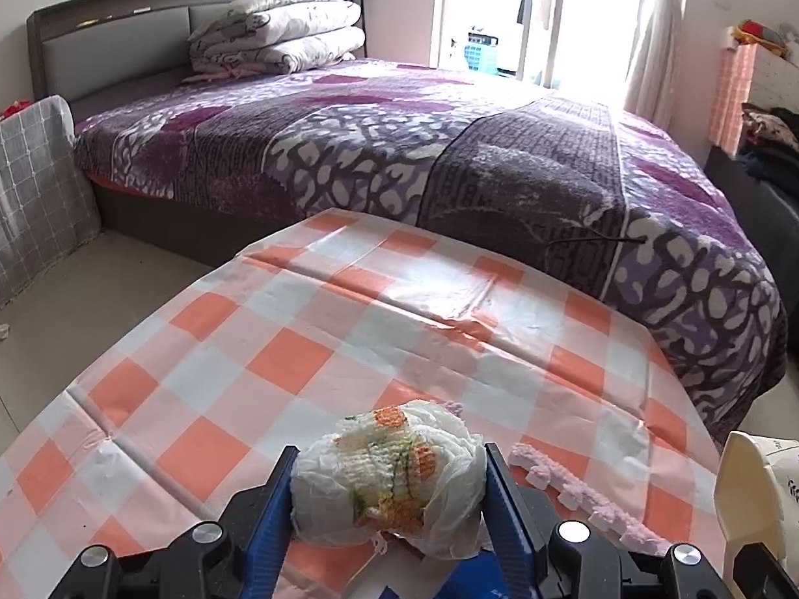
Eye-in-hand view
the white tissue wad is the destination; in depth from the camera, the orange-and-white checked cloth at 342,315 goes closer
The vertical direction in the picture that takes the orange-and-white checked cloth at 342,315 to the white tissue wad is down.
